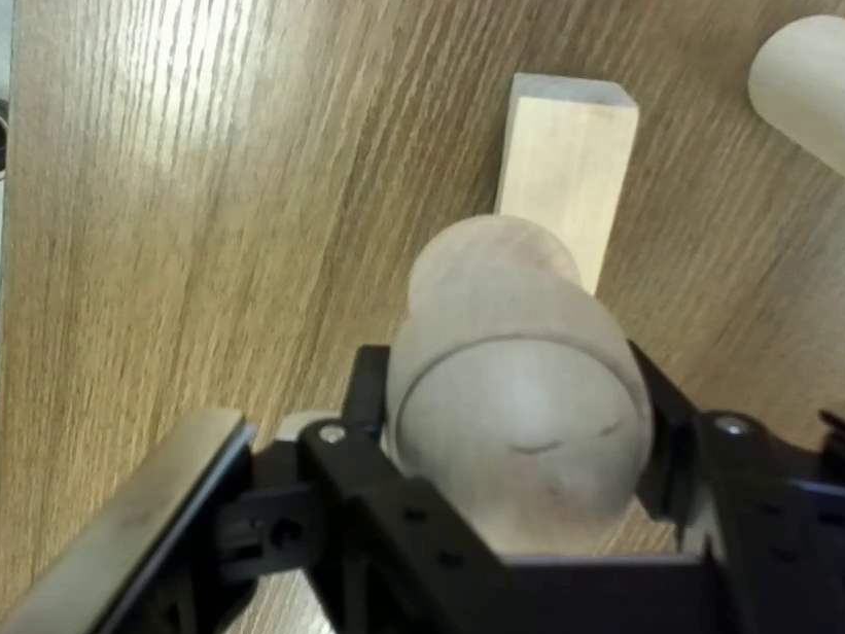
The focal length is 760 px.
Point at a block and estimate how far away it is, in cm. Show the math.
Position in the image: (569, 167)
Endpoints: (500, 170), (621, 191)
Apparent span = sqrt((621 - 500)^2 + (191 - 170)^2) = 123 px
Real span ≈ 3.1 cm
Depth = focal length * real span / apparent span = 760 * 3.1 / 123 = 19.2 cm
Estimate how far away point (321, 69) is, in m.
0.215
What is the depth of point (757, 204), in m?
0.218
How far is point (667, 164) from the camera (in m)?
0.215
